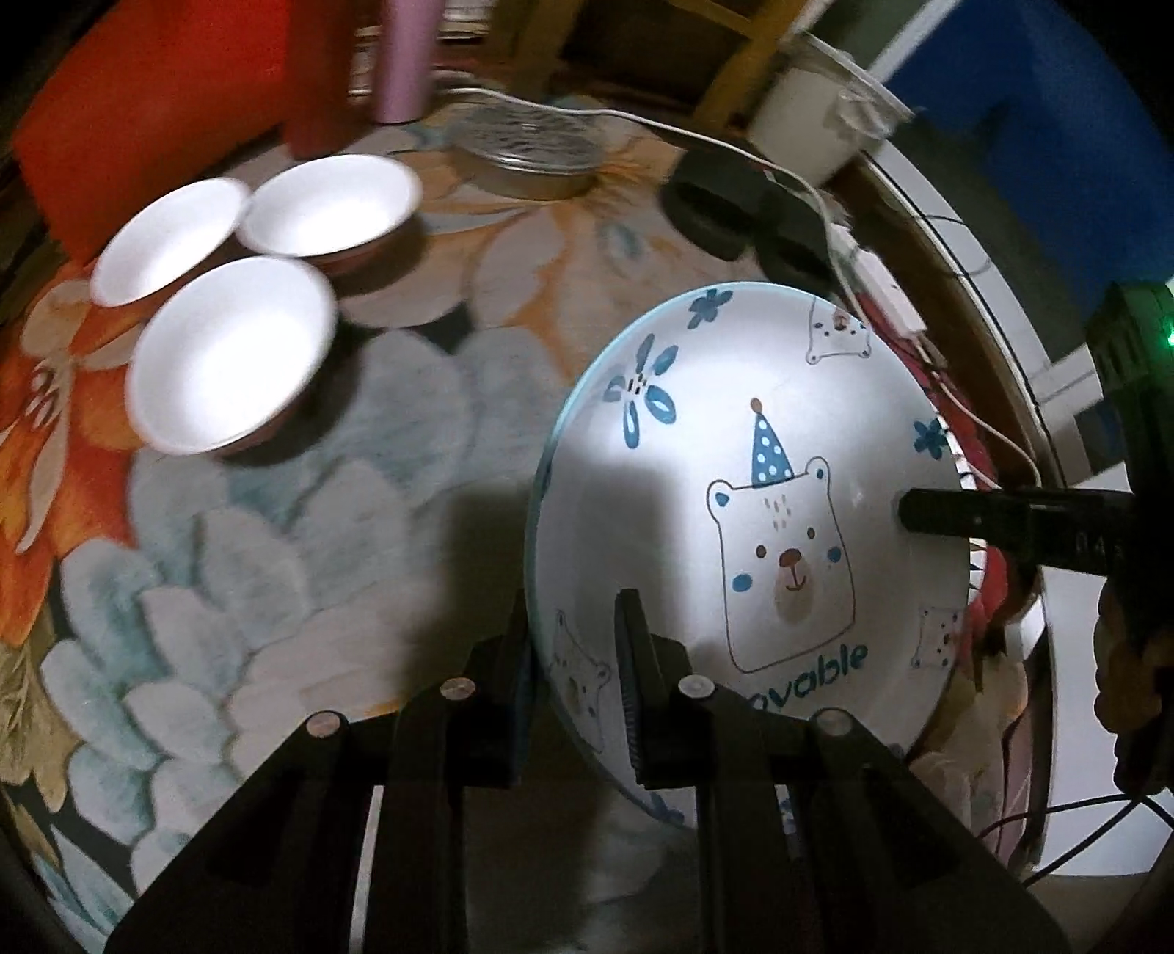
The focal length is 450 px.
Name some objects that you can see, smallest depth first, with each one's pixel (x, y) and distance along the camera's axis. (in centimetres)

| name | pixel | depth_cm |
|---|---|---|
| white bowl | [334, 205] | 21.6 |
| black plastic object | [713, 199] | 34.1 |
| black plastic object | [790, 238] | 35.3 |
| white power strip | [873, 277] | 44.1 |

